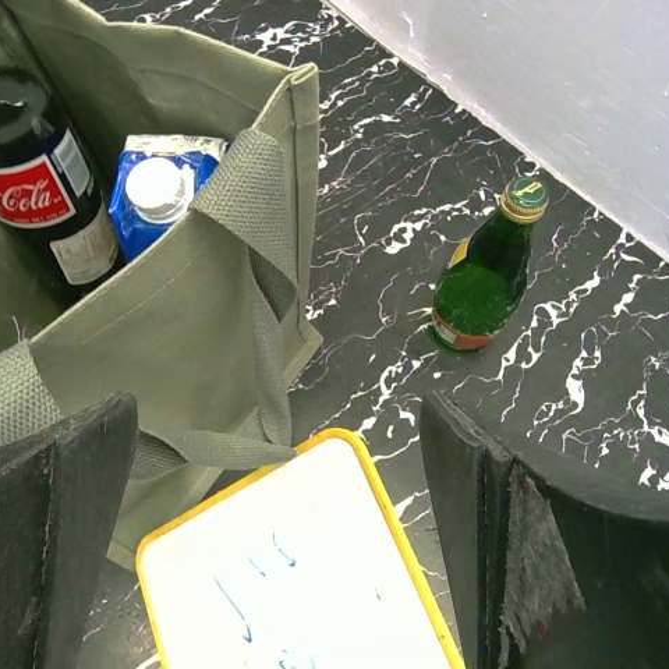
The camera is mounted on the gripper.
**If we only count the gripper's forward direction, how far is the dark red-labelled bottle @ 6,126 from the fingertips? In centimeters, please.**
16 cm.

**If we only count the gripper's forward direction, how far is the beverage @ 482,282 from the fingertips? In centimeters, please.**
21 cm.

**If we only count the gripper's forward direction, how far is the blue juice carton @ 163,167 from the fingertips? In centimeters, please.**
17 cm.

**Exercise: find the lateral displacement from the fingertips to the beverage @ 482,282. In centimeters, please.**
Right by 14 cm.

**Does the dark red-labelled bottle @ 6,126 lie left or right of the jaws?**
Left.

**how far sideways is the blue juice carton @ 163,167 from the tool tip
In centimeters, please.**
Left by 6 cm.

